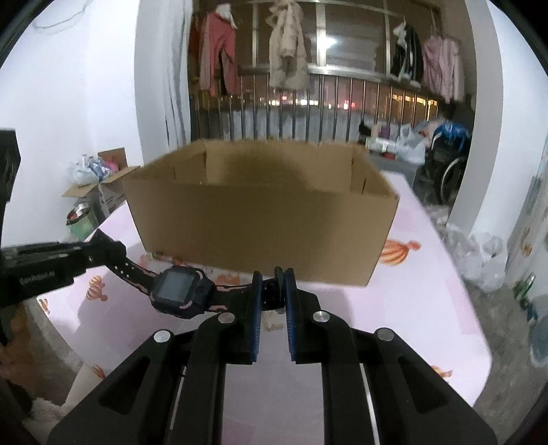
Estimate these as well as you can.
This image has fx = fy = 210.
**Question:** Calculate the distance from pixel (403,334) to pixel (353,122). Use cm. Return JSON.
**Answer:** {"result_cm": 233.0}

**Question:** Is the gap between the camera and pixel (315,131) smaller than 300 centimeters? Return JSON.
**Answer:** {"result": true}

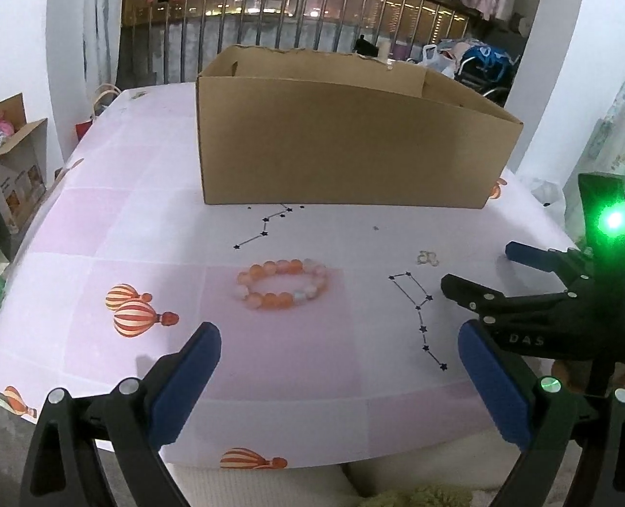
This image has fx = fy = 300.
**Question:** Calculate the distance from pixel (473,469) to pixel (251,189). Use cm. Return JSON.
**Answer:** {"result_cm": 26.1}

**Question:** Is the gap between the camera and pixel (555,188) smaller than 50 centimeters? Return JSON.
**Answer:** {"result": false}

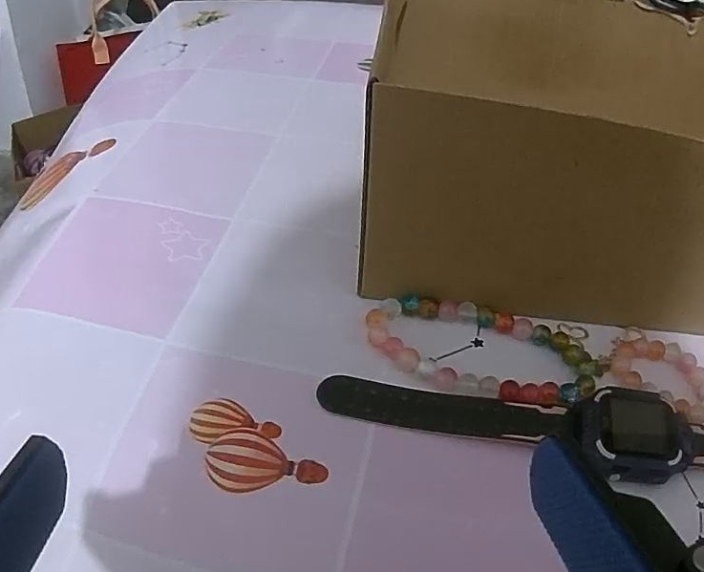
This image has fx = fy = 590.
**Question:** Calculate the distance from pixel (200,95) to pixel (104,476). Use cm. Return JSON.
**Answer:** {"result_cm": 33.0}

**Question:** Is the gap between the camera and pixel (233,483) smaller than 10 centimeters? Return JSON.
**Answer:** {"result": false}

